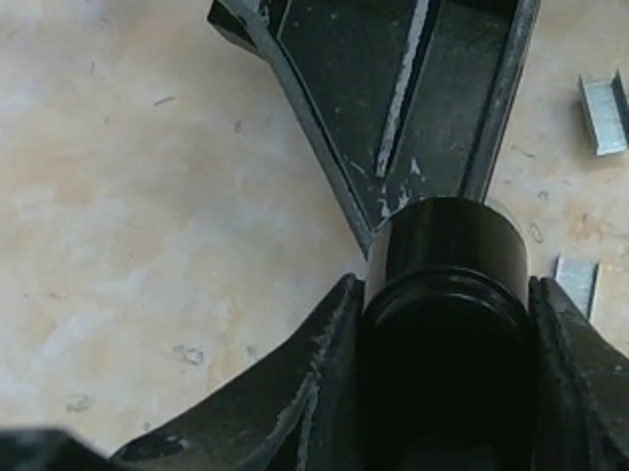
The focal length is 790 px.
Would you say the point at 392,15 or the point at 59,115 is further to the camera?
the point at 59,115

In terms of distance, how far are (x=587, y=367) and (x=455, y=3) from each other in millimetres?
99

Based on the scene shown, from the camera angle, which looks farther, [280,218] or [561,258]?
[280,218]

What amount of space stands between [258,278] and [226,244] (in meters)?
0.017

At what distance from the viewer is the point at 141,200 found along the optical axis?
279mm

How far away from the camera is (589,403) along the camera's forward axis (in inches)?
3.28

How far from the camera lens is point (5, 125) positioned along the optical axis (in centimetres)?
30.2

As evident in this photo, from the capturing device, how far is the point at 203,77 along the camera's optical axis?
11.31 inches

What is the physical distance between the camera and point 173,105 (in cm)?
28.7

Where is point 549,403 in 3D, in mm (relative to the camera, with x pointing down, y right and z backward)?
(19, 26, -85)

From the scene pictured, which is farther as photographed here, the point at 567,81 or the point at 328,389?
the point at 567,81

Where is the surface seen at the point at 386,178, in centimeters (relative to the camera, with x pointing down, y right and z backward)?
(-1.3, 1.6, -17.4)

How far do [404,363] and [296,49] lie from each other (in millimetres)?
96

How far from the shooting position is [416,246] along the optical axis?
125 millimetres

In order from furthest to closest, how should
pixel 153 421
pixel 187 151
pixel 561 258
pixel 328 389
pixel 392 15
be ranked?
pixel 187 151 → pixel 153 421 → pixel 561 258 → pixel 392 15 → pixel 328 389

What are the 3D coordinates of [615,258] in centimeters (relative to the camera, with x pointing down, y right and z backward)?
(0.7, 9.3, -23.3)

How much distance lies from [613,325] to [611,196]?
0.041 m

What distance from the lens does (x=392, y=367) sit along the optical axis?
100 millimetres

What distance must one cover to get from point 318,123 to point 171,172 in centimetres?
11.4

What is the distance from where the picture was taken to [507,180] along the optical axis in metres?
0.249

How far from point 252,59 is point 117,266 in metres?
0.085

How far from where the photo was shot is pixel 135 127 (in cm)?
28.8

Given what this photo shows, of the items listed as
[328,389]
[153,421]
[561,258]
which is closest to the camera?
[328,389]
